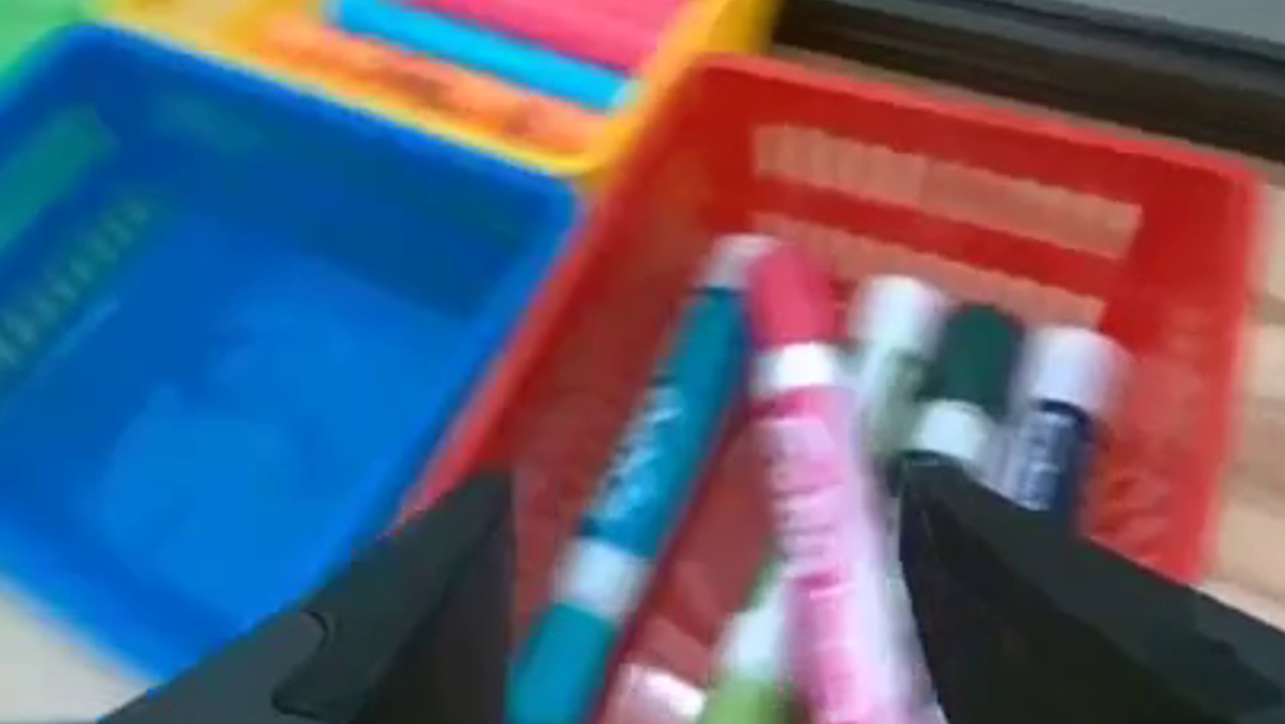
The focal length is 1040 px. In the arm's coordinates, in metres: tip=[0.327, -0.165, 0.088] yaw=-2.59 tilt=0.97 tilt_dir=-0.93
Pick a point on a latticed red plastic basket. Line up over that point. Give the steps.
Latticed red plastic basket: pixel (1085, 224)
Spot straight below the gripper: (736, 712)
Offset right in the image ≈ 0.075 m
Offset up in the image ≈ 0.086 m
Image right, in the arm's axes = (cos(yaw), sin(yaw)) = (cos(-2.59), sin(-2.59)) = (-0.852, -0.524)
Image up, in the arm's axes = (-sin(yaw), cos(yaw)) = (0.524, -0.852)
Move = offset right × image right + offset up × image up = 0.075 × (-0.852, -0.524) + 0.086 × (0.524, -0.852) = (-0.019, -0.113) m
Target = tip + move = (0.327, -0.165) + (-0.019, -0.113) = (0.308, -0.278) m
Length of the move = √((-0.019)² + (-0.113)²) = 0.115 m
Lined up before moving (within 0.02 m)? 0.115 ≥ 0.02, so no
